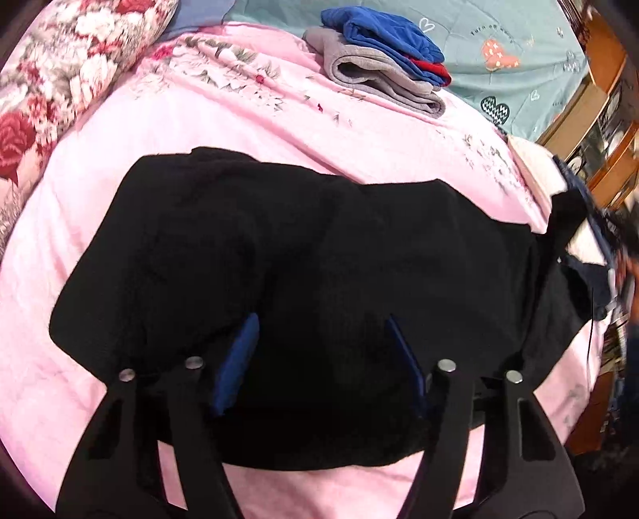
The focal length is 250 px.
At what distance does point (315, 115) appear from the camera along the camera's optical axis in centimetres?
24.8

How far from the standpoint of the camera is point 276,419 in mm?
98

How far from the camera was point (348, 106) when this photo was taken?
28.5 cm

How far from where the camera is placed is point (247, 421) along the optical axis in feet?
0.306

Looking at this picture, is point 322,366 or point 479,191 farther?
point 479,191

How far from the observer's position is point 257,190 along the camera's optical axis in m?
0.122

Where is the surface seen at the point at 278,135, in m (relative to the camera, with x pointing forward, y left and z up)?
(0.212, 0.039, 0.113)

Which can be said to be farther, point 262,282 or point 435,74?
point 435,74

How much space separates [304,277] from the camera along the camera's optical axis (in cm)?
12.3

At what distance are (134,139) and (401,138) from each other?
0.313 meters

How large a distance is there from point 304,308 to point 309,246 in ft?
0.105

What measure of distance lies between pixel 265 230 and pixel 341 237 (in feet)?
0.143

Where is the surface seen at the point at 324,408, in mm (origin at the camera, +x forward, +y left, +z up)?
(103, -2, -74)

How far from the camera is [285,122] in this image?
8.83 inches

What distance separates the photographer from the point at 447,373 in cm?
6.6

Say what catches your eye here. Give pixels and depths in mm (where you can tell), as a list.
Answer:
- teal blanket (499, 40)
- pink floral sheet (240, 112): 211 mm
- floral pillow (60, 80)

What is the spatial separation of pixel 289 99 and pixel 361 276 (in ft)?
0.775

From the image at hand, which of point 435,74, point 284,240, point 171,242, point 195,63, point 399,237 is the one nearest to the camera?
point 171,242
